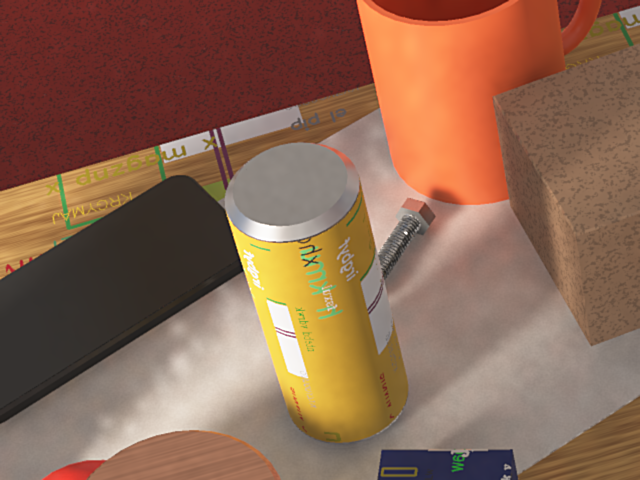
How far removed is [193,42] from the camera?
219.0 cm

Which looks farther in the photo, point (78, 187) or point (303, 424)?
point (78, 187)

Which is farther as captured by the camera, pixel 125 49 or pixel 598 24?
pixel 125 49

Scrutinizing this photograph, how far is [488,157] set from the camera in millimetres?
917

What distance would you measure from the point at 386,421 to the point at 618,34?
10.37 inches

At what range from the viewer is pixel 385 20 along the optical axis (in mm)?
874

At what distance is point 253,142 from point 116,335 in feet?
0.452

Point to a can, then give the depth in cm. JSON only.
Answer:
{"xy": [319, 290], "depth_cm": 78.3}

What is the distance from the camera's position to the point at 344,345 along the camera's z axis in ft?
2.652

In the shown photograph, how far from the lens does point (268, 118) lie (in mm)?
1008

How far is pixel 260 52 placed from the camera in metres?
2.159

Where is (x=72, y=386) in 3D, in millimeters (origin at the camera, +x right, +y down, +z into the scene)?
(-111, 66, 908)

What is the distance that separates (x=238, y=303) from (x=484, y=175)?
127 millimetres

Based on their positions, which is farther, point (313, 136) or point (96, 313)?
point (313, 136)

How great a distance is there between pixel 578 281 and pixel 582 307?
0.016 metres

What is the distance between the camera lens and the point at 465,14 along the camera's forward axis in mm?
966

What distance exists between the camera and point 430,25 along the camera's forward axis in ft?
2.829

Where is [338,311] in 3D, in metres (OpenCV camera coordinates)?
(0.007, 0.028, 0.794)
